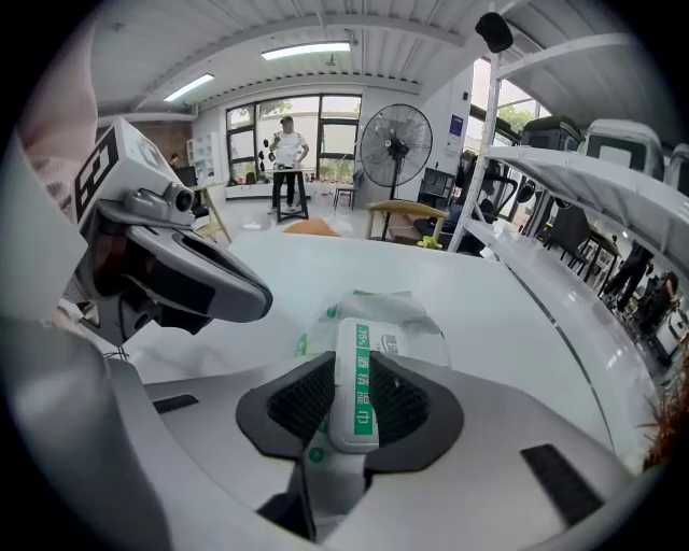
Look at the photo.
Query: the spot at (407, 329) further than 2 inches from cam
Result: yes
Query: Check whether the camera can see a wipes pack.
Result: yes
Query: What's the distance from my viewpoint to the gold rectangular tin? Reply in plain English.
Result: I don't see the gold rectangular tin anywhere in the frame.
